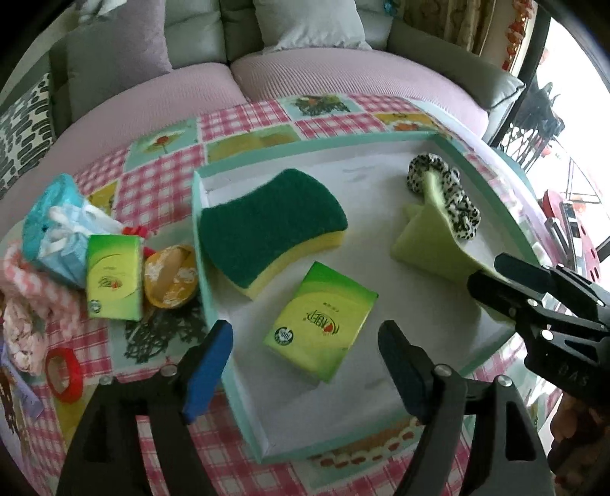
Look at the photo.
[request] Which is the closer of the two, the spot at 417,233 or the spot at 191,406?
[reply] the spot at 191,406
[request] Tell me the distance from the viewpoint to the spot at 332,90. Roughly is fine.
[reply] 361 mm
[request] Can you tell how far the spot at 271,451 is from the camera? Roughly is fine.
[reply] 112 mm
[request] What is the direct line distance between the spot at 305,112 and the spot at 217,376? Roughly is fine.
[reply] 335 mm
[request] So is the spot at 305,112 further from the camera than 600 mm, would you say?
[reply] no
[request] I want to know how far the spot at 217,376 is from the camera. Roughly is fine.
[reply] 88 mm
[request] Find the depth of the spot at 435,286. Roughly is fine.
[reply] 167 mm
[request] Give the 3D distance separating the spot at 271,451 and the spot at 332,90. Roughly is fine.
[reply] 521 mm
